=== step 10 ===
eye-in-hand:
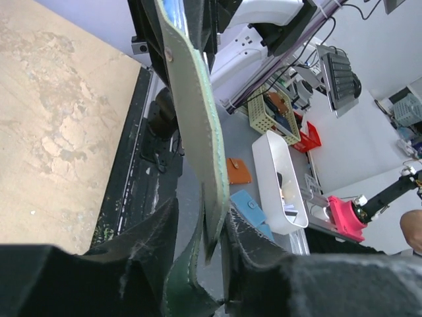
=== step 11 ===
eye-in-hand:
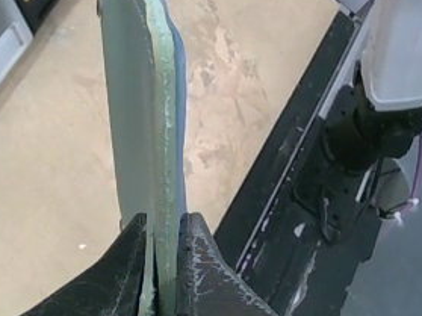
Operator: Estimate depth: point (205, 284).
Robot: 0.097 metres
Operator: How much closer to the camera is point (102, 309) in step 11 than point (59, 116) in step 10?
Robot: 0.428 metres
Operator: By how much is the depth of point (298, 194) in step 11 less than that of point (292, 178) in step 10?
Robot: 0.181 metres
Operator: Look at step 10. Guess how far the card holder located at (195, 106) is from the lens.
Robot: 0.106 metres
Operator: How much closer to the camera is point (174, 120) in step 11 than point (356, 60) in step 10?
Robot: 2.389 metres
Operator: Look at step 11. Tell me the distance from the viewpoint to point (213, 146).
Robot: 0.630 metres
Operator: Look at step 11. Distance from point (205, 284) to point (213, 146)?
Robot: 0.535 metres
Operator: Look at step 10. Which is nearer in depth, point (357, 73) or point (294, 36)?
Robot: Point (294, 36)
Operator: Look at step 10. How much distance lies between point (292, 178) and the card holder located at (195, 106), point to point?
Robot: 0.767 metres
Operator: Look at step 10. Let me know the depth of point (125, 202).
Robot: 0.507 metres
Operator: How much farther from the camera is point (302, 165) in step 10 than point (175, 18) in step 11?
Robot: 2.306 metres
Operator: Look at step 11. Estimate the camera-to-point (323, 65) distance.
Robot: 0.767 metres
